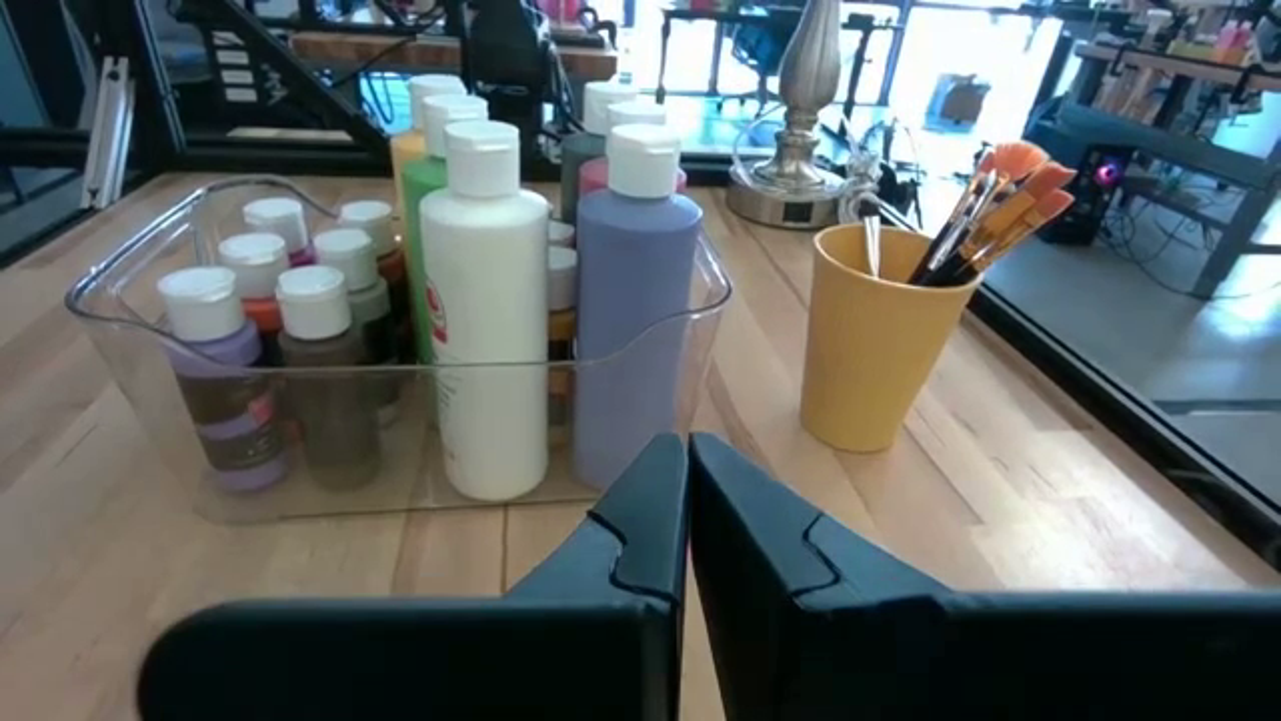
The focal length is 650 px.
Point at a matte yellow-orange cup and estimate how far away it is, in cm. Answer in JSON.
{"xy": [883, 321], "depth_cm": 30.2}
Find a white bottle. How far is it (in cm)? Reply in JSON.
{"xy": [483, 217], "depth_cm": 22.9}
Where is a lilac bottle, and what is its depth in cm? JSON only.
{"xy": [637, 221], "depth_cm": 24.2}
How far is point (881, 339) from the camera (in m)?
0.307
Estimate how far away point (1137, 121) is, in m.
3.058
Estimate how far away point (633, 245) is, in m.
0.242
